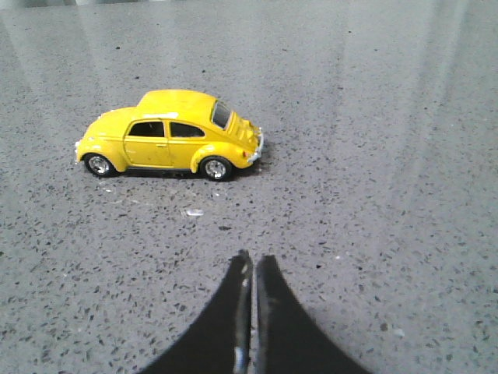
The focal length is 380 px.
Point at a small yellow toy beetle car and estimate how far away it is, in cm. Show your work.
Position in the image: (170, 134)
Edges: (85, 130), (263, 137)
Span in pixels = √((263 − 85)² + (137 − 130)²) = 178 px
Physical span ≈ 10.6 cm
Distance = focal length × physical span / span in pixels = 380 × 10.6 / 178 = 22.6 cm
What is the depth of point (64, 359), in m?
0.14
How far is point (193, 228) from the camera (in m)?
0.19
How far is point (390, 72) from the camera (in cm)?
33.3
